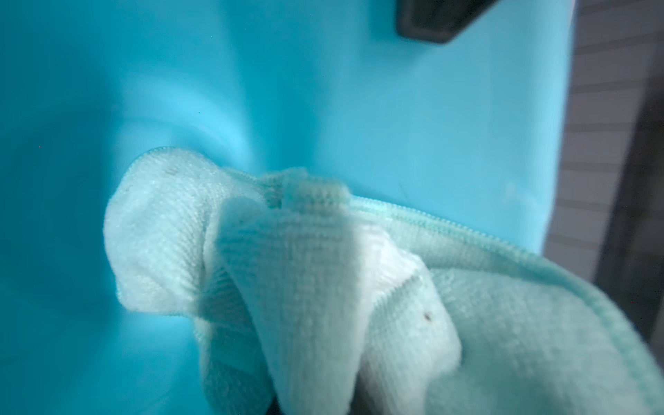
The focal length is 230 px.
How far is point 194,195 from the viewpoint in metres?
0.089

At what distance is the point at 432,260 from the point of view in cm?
8.4

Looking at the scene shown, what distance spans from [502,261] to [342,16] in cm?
8.7

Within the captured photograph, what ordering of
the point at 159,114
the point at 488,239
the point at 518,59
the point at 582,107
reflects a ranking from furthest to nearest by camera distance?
the point at 582,107 > the point at 159,114 > the point at 488,239 > the point at 518,59

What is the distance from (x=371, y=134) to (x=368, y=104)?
0.010 meters

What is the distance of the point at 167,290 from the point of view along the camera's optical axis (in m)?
0.083

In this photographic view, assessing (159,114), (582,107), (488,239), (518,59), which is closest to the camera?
(518,59)

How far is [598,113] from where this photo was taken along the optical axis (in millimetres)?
364

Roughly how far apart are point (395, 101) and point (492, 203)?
0.047 metres

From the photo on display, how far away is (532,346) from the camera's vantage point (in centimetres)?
6.4

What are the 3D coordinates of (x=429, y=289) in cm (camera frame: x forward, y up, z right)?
(7.5, -2.6, 3.4)

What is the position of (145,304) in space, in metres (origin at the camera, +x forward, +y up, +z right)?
(0.089, -0.036, -0.067)

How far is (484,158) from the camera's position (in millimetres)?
75

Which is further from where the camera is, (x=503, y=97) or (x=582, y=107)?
(x=582, y=107)

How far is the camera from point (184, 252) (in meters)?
0.082

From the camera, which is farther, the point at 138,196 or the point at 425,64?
the point at 138,196

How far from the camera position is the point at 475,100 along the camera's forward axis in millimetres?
64

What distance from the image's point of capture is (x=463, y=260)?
0.080m

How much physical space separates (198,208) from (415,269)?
80mm

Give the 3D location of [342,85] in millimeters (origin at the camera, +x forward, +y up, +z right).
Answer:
(79, 37, 7)

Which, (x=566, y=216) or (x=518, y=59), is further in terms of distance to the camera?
(x=566, y=216)

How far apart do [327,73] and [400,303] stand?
0.246ft

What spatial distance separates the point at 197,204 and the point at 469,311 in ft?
0.334
